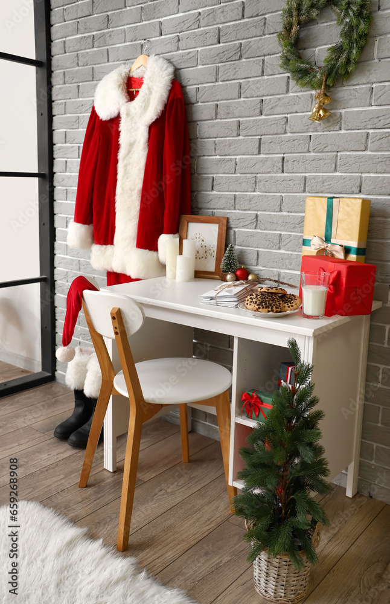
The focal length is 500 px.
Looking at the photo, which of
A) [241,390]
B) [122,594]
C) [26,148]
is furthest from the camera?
[26,148]

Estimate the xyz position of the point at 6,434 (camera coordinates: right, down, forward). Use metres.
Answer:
(-0.91, 0.64, 2.42)

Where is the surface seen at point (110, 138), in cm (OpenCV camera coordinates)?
(-42, -82, 249)

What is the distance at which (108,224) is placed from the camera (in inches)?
100

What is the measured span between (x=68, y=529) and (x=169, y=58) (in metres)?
2.04

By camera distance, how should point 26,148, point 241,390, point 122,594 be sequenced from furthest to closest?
1. point 26,148
2. point 241,390
3. point 122,594

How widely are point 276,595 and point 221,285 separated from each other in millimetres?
1030

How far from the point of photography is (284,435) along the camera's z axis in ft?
4.51

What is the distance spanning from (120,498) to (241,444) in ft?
1.74

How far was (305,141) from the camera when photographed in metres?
1.99

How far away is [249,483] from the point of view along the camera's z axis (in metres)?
1.39

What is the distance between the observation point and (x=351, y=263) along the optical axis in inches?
64.8

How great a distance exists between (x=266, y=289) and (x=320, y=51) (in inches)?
37.6

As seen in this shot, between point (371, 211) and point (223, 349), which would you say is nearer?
point (371, 211)

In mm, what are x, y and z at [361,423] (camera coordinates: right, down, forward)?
(655, 477, 1965)

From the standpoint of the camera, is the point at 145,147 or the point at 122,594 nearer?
the point at 122,594

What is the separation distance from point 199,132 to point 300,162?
54 cm

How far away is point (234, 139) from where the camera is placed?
7.17ft

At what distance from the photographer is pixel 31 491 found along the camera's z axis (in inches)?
76.7

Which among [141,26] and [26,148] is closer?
[141,26]

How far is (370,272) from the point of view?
66.1 inches

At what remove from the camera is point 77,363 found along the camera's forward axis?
8.02 feet

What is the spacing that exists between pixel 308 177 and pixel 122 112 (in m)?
0.98
